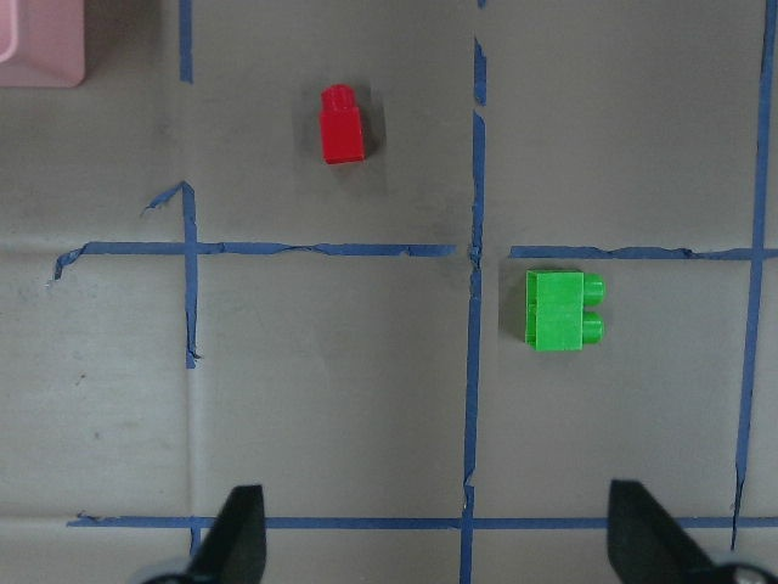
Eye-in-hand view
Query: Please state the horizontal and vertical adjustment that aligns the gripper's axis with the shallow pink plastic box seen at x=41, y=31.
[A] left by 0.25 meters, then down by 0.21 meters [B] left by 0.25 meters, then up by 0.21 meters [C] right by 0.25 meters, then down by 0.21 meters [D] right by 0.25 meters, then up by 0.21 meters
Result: [B] left by 0.25 meters, then up by 0.21 meters
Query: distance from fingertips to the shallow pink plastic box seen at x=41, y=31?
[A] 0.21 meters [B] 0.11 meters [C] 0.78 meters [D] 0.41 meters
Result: [D] 0.41 meters
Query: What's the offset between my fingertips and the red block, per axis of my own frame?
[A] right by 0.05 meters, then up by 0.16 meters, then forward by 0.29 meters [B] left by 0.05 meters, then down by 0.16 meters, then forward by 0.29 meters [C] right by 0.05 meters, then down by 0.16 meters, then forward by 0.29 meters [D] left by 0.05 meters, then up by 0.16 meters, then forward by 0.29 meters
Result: [D] left by 0.05 meters, then up by 0.16 meters, then forward by 0.29 meters
